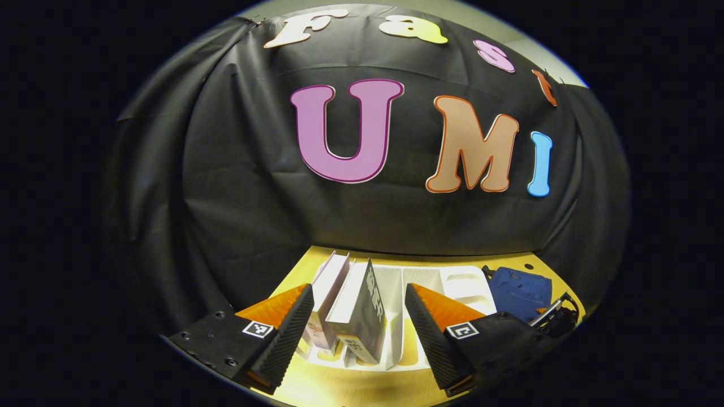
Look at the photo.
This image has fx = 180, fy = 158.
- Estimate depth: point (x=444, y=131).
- 400 millimetres
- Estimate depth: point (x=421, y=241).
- 606 millimetres
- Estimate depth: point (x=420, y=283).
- 350 millimetres
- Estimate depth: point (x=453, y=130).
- 394 millimetres
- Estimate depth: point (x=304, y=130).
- 462 millimetres
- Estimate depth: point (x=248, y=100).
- 403 millimetres
